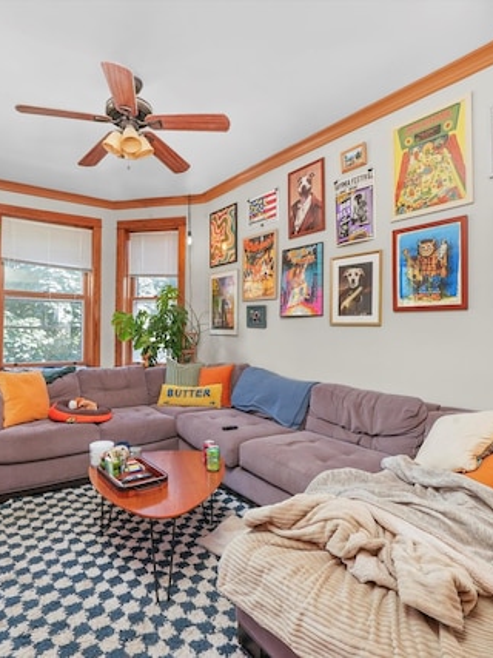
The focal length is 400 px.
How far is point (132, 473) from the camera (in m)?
2.141
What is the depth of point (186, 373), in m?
3.943
